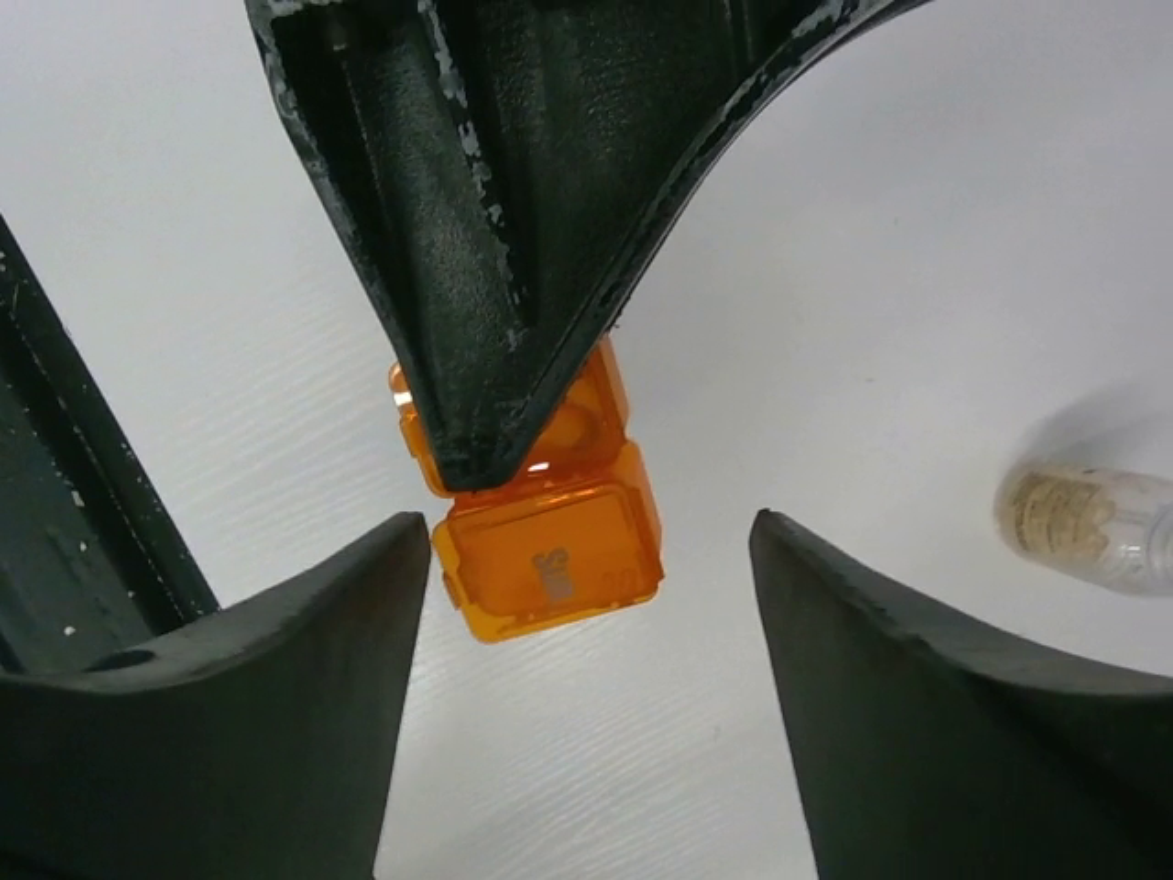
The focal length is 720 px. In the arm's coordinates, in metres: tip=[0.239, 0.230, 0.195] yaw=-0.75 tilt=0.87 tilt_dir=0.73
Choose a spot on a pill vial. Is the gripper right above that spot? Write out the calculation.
Pill vial: pixel (1093, 523)
Spot straight below the gripper: (589, 525)
Gap right in the image ≈ 0.222 m
Gap up in the image ≈ -0.021 m
Image right, in the arm's axes = (cos(yaw), sin(yaw)) = (cos(-0.75), sin(-0.75)) = (0.732, -0.682)
Image up, in the arm's axes = (-sin(yaw), cos(yaw)) = (0.682, 0.732)
Move = gap right × image right + gap up × image up = 0.222 × (0.732, -0.682) + (-0.021) × (0.682, 0.732) = (0.148, -0.167) m
New position = tip + move = (0.239, 0.230) + (0.148, -0.167) = (0.387, 0.063) m
Distance to move = √(0.148² + (-0.167)²) = 0.223 m
Lined up (within 0.02 m)? 0.223 ≥ 0.02, so no
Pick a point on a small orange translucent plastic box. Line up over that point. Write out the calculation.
Small orange translucent plastic box: pixel (543, 550)
Spot straight below the gripper: (589, 525)
Gap right in the image ≈ -0.010 m
Gap up in the image ≈ -0.002 m
Image right, in the arm's axes = (cos(yaw), sin(yaw)) = (cos(-0.75), sin(-0.75)) = (0.732, -0.682)
Image up, in the arm's axes = (-sin(yaw), cos(yaw)) = (0.682, 0.732)
Move = gap right × image right + gap up × image up = -0.010 × (0.732, -0.682) + (-0.002) × (0.682, 0.732) = (-0.009, 0.005) m
New position = tip + move = (0.239, 0.230) + (-0.009, 0.005) = (0.230, 0.235) m
Distance to move = √((-0.009)² + 0.005²) = 0.010 m
Lined up already (within 0.02 m)? 0.010 < 0.02, so yes
